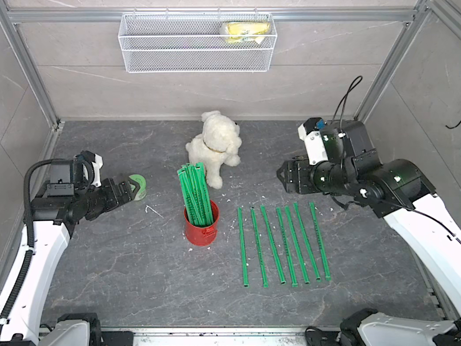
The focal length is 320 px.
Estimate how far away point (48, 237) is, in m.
0.506
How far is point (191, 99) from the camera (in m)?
1.191
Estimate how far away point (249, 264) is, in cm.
88.3
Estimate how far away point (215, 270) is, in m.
0.876
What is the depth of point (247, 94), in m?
1.190
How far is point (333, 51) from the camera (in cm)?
105.7
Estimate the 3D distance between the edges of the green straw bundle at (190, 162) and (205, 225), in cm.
18.7
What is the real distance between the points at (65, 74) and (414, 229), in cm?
107.4
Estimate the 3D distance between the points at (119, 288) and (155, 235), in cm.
17.1
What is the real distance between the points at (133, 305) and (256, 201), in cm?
45.9
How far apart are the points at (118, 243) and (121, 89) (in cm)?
55.7
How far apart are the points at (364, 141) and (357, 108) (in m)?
0.833
